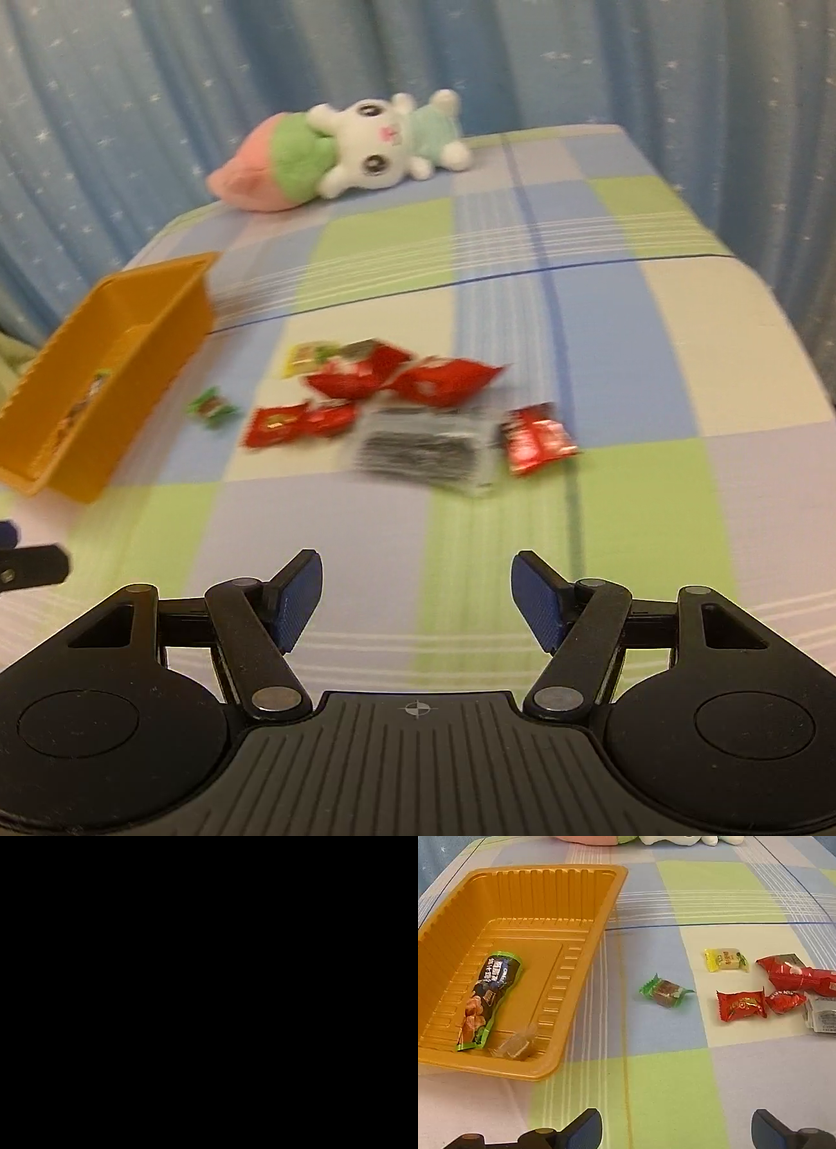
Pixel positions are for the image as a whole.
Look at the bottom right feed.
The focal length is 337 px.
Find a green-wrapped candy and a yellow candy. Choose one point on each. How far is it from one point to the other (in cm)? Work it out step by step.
Green-wrapped candy: pixel (666, 989), depth ≈ 30.6 cm
Yellow candy: pixel (726, 960), depth ≈ 34.3 cm
Difference across the image ≈ 7.2 cm
Depth difference = 34.3 - 30.6 = 3.7 cm
Straight-line distance = √(difference across the image² + depth difference²) = √(7.2² + 3.7²) = 8.1 cm
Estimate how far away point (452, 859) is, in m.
0.643
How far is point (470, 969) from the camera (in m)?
0.324
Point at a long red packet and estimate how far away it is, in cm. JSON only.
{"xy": [814, 976], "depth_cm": 31.4}
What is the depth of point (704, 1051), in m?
0.285
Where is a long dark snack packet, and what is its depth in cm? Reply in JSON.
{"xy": [490, 998], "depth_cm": 28.0}
